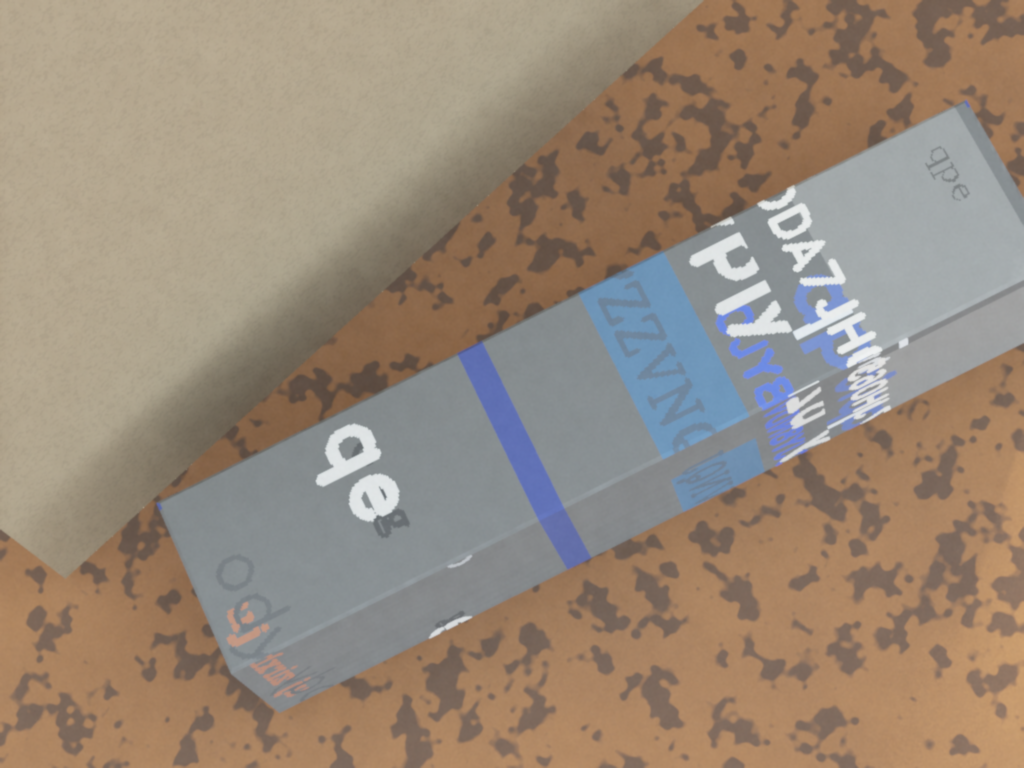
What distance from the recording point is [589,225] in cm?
65.0

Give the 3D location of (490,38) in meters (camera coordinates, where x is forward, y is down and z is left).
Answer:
(0.597, -0.072, 0.004)

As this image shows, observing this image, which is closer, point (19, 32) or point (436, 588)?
point (19, 32)

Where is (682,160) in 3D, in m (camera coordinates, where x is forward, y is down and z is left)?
(0.651, -0.051, -0.039)

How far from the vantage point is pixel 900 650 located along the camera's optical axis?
0.610 metres

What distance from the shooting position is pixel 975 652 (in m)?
0.607

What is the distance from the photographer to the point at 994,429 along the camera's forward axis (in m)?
0.621

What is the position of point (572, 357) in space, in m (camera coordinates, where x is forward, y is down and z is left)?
(0.595, -0.006, -0.013)

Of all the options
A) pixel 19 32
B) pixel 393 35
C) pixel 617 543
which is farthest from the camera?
pixel 617 543

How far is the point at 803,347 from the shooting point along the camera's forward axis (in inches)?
23.12

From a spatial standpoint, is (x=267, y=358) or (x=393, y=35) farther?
(x=267, y=358)

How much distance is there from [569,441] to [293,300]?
7.5 cm

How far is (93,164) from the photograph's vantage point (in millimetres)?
519

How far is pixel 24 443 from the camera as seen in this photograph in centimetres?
58.1

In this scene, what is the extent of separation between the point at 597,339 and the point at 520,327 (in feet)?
0.055

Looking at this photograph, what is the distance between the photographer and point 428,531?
58.8cm

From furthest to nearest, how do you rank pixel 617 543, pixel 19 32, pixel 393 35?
pixel 617 543 → pixel 393 35 → pixel 19 32

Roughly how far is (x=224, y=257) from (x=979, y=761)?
19.0 cm

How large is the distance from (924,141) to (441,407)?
115 mm

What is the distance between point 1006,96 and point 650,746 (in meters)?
0.167

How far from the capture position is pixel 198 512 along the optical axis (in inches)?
23.52

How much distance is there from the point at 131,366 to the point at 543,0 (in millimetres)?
116
